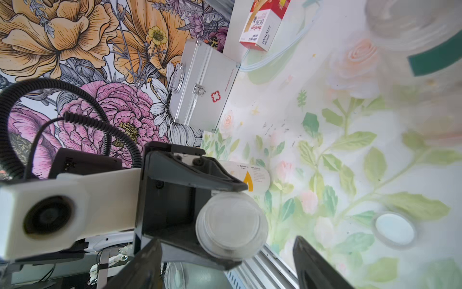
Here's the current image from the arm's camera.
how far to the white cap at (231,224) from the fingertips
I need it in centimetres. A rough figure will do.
1 centimeter

